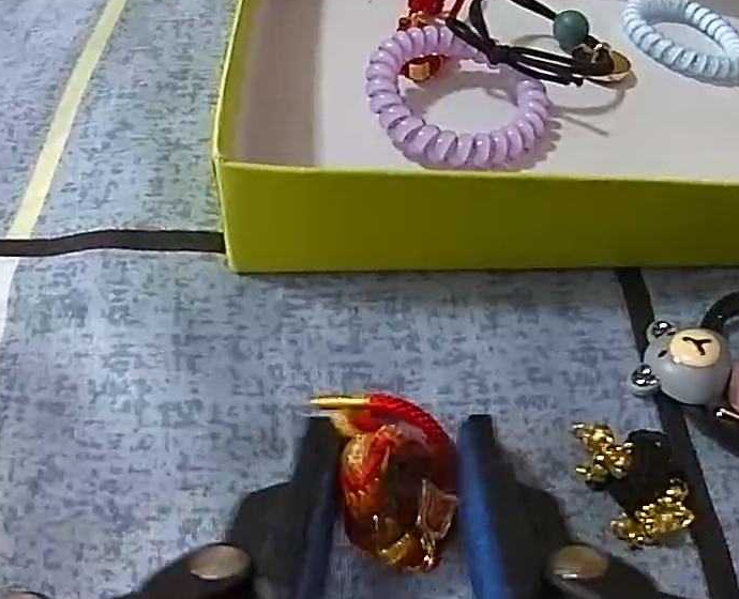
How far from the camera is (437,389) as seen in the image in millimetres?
137

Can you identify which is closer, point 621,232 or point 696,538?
point 696,538

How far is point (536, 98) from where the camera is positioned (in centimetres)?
17.9

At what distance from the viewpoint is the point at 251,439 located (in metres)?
0.13

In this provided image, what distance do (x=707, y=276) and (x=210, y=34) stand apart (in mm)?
177

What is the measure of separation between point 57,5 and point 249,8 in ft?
0.35

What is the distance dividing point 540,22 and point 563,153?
75 millimetres

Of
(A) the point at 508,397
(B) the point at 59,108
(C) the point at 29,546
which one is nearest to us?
(C) the point at 29,546

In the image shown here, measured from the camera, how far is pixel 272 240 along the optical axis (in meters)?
0.14

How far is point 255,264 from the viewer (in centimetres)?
14.8

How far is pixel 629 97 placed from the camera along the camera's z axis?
0.643 feet

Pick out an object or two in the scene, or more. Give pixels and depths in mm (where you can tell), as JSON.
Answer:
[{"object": "lime-green tray", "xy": [620, 232], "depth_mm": 142}, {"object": "black beaded tie", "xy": [540, 34]}, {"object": "bear hair tie", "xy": [733, 377]}]

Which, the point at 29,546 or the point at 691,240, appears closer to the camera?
the point at 29,546

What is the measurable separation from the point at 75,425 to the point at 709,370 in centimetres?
13.5

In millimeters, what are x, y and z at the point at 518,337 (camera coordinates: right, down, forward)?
(33, 9, 145)

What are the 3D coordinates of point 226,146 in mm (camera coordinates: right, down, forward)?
(-31, -32, 136)

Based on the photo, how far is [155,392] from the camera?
0.13m

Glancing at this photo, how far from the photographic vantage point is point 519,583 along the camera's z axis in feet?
0.25
